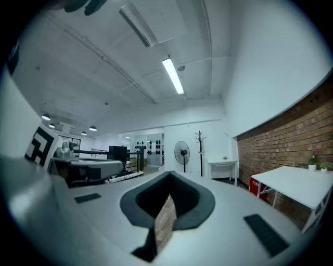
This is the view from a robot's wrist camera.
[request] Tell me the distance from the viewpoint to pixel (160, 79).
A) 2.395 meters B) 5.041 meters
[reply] A
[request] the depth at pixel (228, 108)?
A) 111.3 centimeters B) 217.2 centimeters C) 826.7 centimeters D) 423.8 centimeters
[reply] B
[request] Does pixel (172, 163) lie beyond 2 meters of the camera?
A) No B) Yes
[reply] B
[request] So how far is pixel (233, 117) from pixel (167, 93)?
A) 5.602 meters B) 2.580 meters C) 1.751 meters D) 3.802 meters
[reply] B
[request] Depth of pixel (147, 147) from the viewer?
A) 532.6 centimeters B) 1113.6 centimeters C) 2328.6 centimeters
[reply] A
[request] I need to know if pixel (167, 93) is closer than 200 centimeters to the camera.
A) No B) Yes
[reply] A
